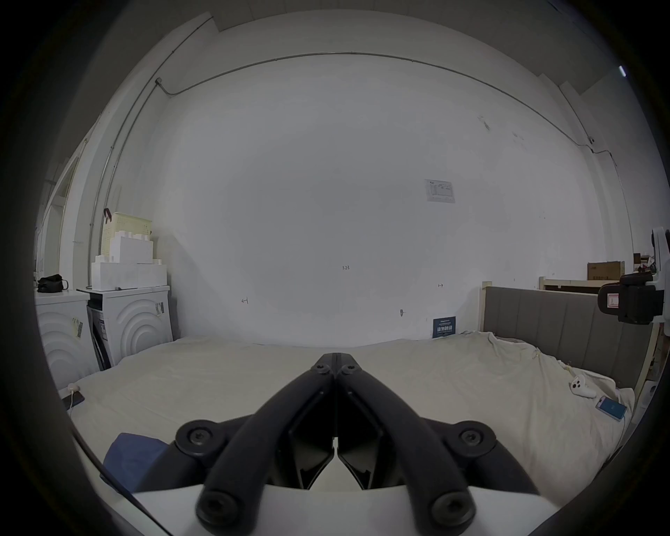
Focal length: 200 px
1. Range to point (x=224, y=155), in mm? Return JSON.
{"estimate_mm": 1196}
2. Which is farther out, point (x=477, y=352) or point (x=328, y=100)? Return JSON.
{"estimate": "point (x=328, y=100)"}
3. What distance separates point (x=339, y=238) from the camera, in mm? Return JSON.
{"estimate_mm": 1164}
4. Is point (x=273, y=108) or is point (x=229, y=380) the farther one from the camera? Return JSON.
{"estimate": "point (x=273, y=108)"}
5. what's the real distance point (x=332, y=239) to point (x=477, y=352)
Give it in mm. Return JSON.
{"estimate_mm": 1005}
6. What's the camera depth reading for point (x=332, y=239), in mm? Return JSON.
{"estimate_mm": 1165}
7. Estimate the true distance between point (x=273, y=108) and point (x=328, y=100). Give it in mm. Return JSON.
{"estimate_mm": 444}
